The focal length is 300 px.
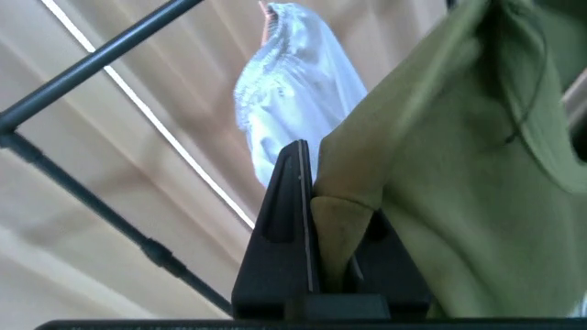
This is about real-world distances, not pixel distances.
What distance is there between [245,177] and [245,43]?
14.12 inches

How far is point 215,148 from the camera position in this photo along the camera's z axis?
796 mm

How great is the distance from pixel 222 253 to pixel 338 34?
0.76 metres

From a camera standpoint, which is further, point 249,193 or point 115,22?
point 249,193

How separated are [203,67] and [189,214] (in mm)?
419

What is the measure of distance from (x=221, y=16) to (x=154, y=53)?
0.17 meters

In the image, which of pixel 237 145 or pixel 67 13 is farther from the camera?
pixel 237 145

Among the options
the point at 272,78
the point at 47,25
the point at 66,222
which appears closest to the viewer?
the point at 272,78

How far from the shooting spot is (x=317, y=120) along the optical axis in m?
0.46

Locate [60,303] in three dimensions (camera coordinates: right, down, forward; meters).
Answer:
(-0.652, 0.390, 0.847)

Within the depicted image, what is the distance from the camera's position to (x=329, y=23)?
81.2cm

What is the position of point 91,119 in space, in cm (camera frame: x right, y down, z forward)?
(-45.1, -10.7, 67.7)

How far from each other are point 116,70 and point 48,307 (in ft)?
2.31

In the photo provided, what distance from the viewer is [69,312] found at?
0.87 m

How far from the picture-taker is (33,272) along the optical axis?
2.528 feet

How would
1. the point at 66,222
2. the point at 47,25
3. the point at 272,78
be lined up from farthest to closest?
the point at 66,222 → the point at 47,25 → the point at 272,78

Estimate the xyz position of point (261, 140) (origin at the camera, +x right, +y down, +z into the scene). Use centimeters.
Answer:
(-3.6, -3.3, 38.1)

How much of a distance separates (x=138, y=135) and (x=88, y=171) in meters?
0.14

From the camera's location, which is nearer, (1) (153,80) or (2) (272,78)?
(2) (272,78)

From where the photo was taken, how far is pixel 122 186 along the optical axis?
75.0 cm

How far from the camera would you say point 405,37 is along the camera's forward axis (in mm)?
913

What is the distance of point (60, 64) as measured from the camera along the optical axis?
60.0 centimetres

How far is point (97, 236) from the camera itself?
0.79 metres
